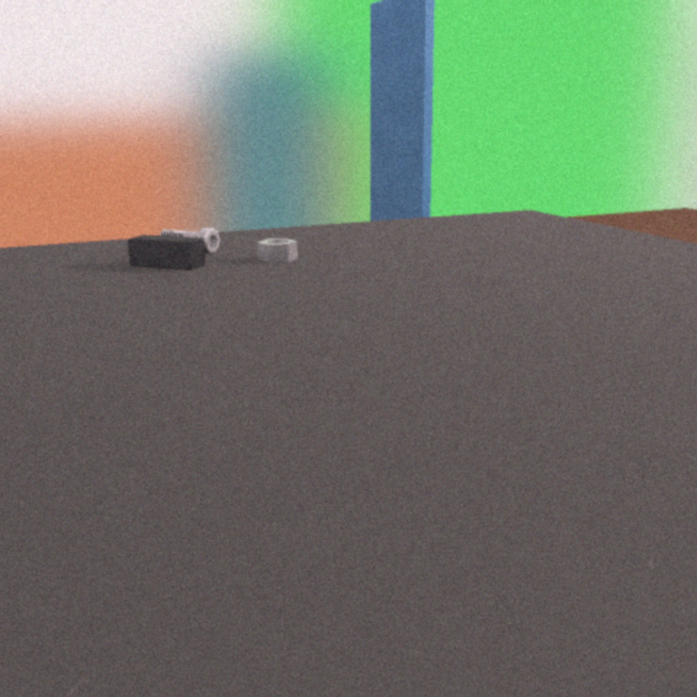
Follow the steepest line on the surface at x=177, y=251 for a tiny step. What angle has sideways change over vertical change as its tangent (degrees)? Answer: 0°
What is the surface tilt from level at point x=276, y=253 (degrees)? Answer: 90°
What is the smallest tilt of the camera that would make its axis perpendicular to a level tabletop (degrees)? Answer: 74°
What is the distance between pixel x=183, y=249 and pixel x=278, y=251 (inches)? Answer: 3.4 inches
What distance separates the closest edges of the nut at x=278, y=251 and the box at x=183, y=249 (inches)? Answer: 2.0 inches
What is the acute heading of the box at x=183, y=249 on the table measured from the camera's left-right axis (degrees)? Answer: 21°
